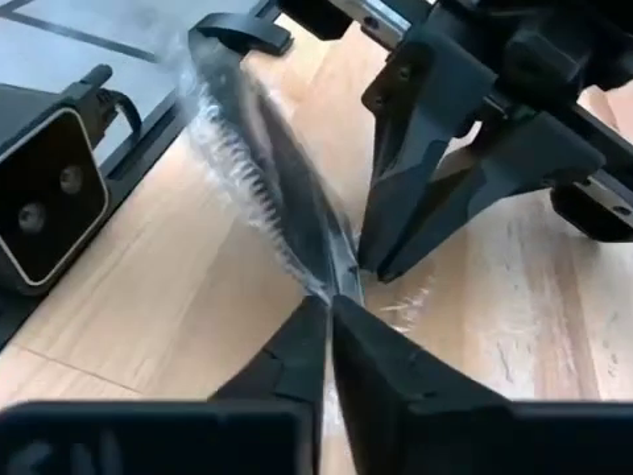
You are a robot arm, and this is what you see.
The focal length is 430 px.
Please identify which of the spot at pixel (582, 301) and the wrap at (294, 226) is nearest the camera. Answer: wrap at (294, 226)
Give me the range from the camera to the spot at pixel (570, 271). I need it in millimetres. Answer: 187
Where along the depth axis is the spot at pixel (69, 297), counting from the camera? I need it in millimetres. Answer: 133
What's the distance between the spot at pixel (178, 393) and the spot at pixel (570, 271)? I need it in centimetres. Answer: 16
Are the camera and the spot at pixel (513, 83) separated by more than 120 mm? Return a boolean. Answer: true
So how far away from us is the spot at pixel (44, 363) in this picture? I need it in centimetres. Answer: 12
